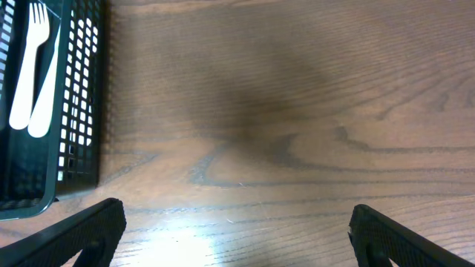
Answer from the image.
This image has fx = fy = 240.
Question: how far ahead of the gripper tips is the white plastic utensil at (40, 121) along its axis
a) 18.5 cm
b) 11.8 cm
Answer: a) 18.5 cm

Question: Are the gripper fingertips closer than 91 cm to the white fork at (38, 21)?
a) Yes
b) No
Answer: a) Yes

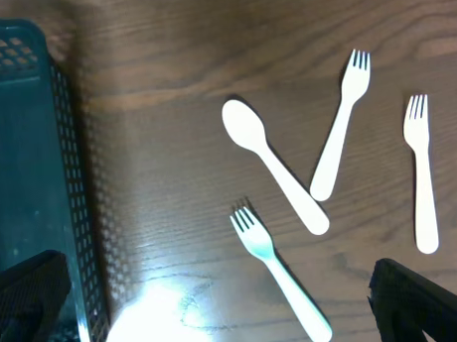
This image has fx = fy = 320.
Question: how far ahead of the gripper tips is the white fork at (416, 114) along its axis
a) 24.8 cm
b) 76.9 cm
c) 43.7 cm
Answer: a) 24.8 cm

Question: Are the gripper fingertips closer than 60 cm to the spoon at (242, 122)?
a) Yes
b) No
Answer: a) Yes

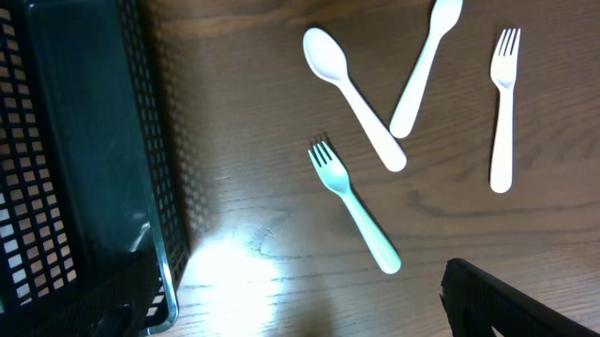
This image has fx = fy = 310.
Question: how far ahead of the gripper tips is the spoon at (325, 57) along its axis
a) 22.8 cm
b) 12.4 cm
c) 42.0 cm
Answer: a) 22.8 cm

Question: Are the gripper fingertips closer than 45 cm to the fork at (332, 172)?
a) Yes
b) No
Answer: a) Yes

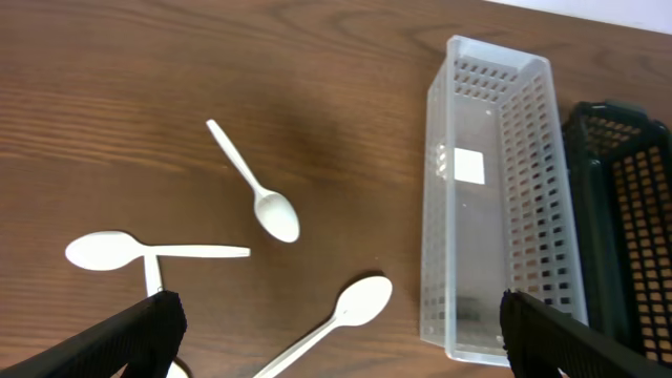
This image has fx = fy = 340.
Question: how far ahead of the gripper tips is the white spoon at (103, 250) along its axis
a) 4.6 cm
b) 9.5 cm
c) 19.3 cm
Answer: c) 19.3 cm

